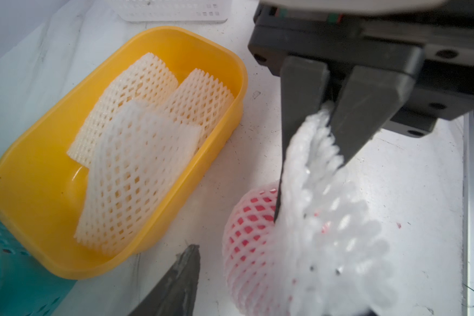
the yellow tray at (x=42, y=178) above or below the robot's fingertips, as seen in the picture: above
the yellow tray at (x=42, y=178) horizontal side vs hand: left
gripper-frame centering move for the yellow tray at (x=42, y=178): 22.6 cm left; 2.4 cm down
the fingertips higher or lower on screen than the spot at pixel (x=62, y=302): higher
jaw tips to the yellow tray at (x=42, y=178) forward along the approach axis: 9.8 cm
